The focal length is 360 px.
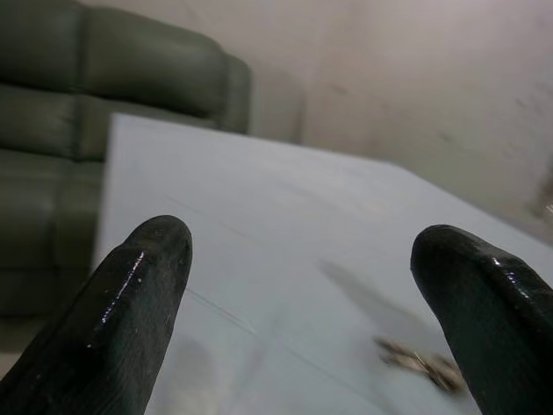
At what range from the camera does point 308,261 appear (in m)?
0.33

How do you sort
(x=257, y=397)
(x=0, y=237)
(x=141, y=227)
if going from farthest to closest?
(x=0, y=237)
(x=257, y=397)
(x=141, y=227)

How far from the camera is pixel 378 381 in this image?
20.7cm

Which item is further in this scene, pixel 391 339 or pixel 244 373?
pixel 391 339

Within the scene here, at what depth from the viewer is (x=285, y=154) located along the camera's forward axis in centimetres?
74.8

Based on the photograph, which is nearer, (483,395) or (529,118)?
(483,395)

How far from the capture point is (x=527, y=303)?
6.3cm

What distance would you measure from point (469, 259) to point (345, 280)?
0.24m

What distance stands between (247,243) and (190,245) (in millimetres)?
231

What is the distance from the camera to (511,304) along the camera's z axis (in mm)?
65

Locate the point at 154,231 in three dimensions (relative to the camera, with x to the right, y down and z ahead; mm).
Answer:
(-30, 6, 87)

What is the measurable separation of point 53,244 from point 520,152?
118.7cm

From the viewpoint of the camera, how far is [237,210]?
0.40 meters

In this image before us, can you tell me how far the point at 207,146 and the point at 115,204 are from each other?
0.34m

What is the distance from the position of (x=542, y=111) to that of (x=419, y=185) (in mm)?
377

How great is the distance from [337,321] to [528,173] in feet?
2.86

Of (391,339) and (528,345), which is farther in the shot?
(391,339)

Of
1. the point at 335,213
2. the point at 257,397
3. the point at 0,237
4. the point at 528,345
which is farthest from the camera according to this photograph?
the point at 0,237

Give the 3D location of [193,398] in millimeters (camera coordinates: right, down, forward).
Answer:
(-38, 88, 164)

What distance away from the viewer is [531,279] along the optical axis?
68 mm

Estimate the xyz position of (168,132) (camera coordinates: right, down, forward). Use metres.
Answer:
(-0.204, -0.142, 0.675)

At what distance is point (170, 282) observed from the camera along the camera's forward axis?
0.09m

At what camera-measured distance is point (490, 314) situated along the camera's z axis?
2.77 inches
